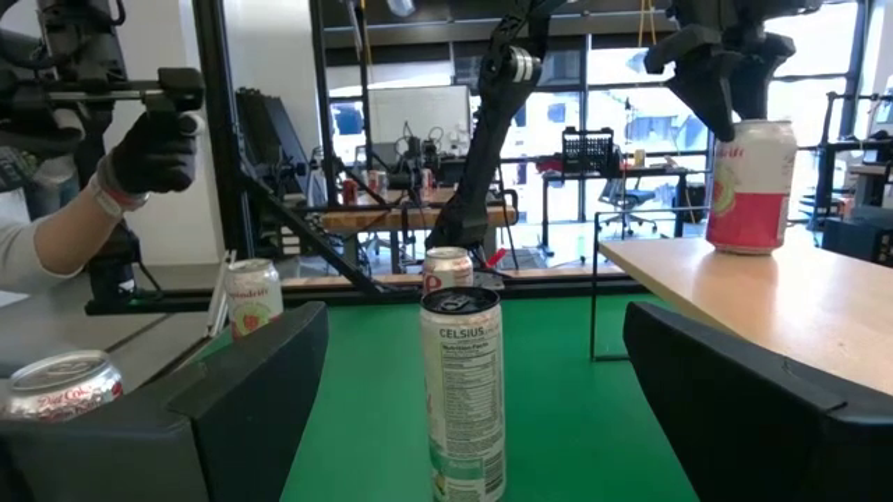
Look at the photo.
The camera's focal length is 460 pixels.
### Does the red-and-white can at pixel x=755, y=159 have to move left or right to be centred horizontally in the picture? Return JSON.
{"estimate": "left"}

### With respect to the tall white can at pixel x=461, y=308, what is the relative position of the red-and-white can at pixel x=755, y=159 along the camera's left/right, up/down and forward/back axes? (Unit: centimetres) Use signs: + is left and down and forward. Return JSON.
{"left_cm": -26.8, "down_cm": -11.6, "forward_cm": 12.6}

